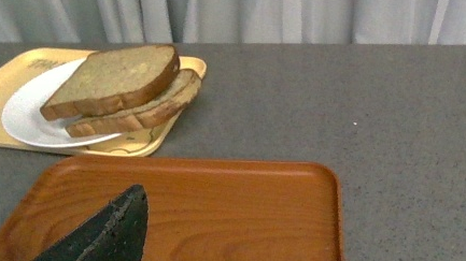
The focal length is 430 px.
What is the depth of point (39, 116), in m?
0.514
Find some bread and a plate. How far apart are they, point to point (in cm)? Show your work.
Bread: pixel (115, 81), depth ≈ 46.9 cm
Plate: pixel (25, 124), depth ≈ 49.8 cm
Difference in the image plane ≈ 12.9 cm
Depth difference = 49.8 − 46.9 = 2.9 cm
Total distance = √(difference in the image plane² + depth difference²) = √(12.9² + 2.9²) = 13.2 cm
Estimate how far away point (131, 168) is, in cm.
45.6
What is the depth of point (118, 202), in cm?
8.9
